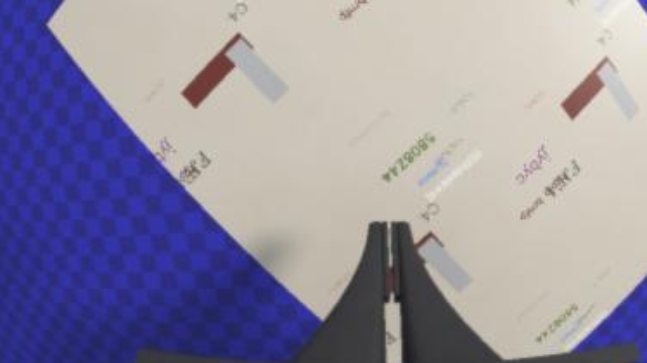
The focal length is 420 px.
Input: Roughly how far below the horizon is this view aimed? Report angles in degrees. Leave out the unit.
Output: 79
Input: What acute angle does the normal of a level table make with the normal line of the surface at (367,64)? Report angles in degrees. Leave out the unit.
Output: 0
